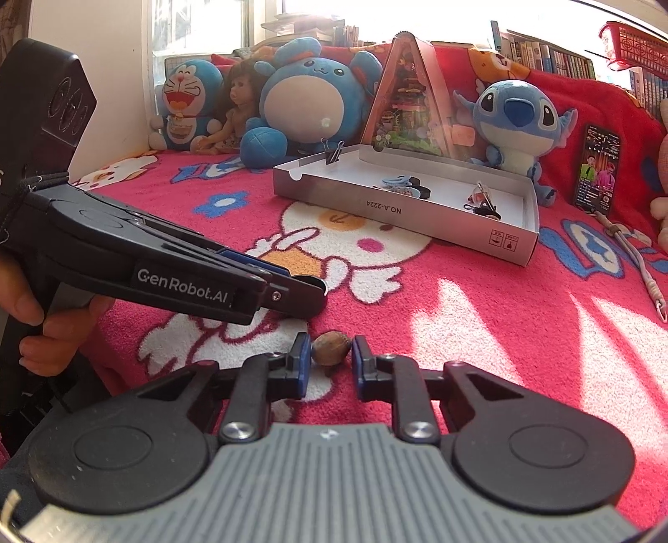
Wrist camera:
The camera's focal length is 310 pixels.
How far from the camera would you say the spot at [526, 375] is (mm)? 147
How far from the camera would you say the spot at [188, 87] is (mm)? 573
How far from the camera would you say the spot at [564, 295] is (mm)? 205
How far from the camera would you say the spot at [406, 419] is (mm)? 61
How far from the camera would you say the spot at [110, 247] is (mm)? 74
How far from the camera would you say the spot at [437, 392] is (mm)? 88
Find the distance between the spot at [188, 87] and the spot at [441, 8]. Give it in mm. 651
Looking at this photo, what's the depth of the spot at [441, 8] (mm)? 547
